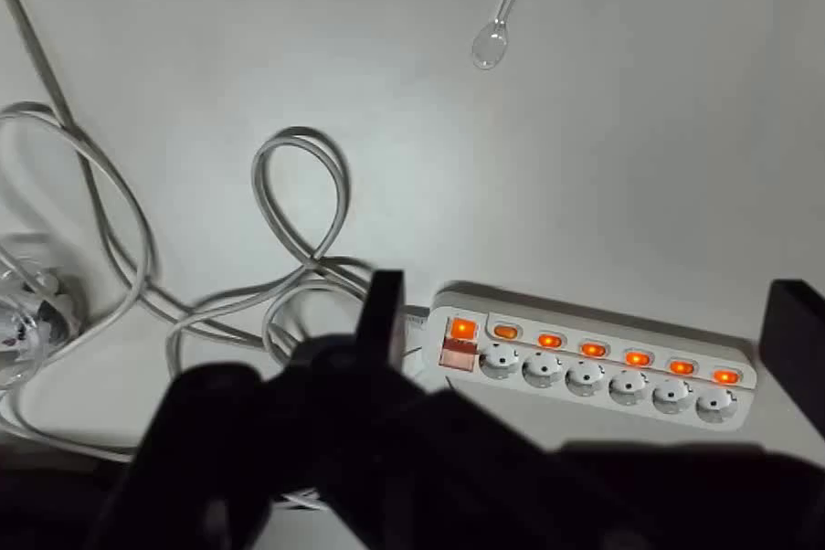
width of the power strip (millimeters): 92
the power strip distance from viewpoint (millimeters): 636
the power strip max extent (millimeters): 319
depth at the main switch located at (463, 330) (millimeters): 634
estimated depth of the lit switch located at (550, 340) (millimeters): 631
